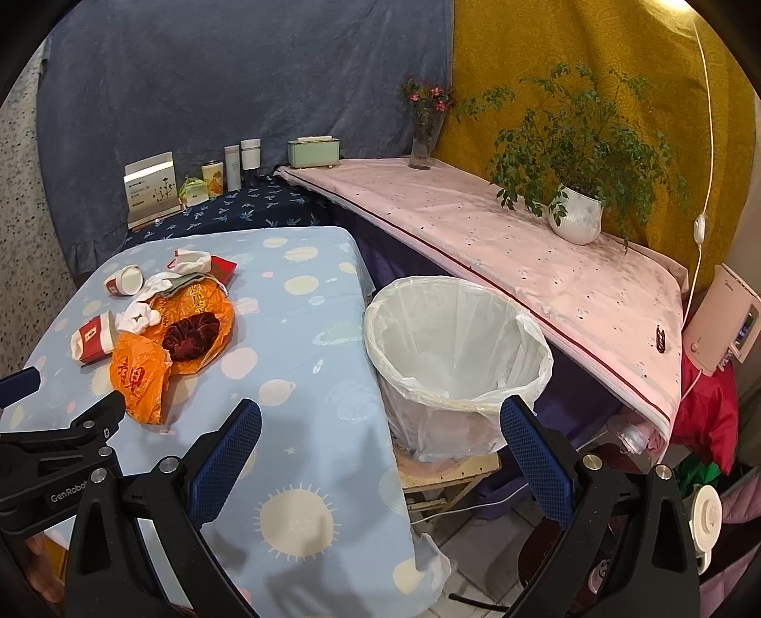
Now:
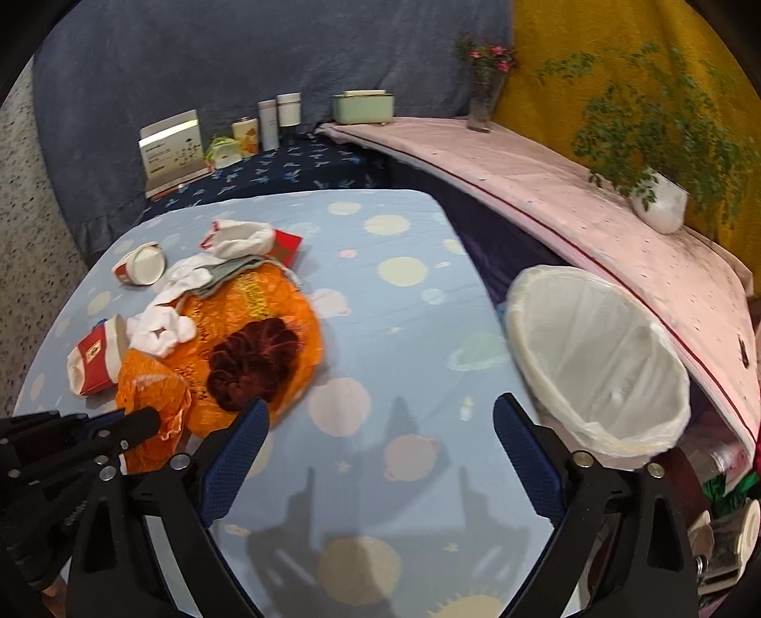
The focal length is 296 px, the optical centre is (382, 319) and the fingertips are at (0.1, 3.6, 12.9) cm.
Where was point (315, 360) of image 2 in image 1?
[226, 333]
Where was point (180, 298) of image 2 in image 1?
[152, 298]
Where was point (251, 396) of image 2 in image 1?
[185, 350]
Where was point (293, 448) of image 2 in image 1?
[208, 384]
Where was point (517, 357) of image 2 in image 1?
[364, 337]
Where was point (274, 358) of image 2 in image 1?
[203, 332]
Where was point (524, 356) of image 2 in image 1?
[367, 336]
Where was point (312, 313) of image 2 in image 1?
[234, 311]
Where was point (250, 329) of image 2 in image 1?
[193, 317]
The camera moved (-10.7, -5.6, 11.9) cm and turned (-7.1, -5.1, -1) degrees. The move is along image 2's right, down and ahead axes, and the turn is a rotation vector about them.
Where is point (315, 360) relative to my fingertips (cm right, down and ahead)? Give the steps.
Same point in image 1: (226, 333)
Lens distortion: noticeable, but triangulation still works here
With the camera's turn undone = (226, 333) rotated by (7.1, 5.1, 1) degrees = (258, 294)
Shift in y = 294 - 360 = -66 px
Pixels from centre = 294 - 319 = -25 px
Depth = (focal length · move down - pixels from centre · move ahead) / shift = (296 · (-5.6) - (-25) · 11.9) / (-66) = (-1657.6 - (-297.5)) / (-66) = -1360.1 / (-66) = 20.6 cm
Right of the camera = (x - centre x) · depth / focal length = (315 - 382) · 20.6 / 296 = -4.7 cm
Down from the camera = (y - centre y) · depth / focal length = (360 - 319) · 20.6 / 296 = 2.9 cm
Offset = (right, down, depth) - fingertips = (-4.7, 2.9, 20.6) - (0.1, 3.6, 12.9) = (-4.8, -0.7, 7.7) cm
If I closed now, would that point be between the fingertips? no
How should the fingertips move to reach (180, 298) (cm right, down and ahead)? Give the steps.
Same point in image 1: (152, 298)
Lens distortion: too large to triangulate
Estimated depth ≈ 21.4 cm
Right of the camera ≈ -17.7 cm
Down from the camera ≈ -1.9 cm
Offset = (right, down, depth) - fingertips = (-17.7, -1.9, 21.4) - (0.1, 3.6, 12.9) = (-17.8, -5.5, 8.5) cm
If I closed now, would that point be between the fingertips? no
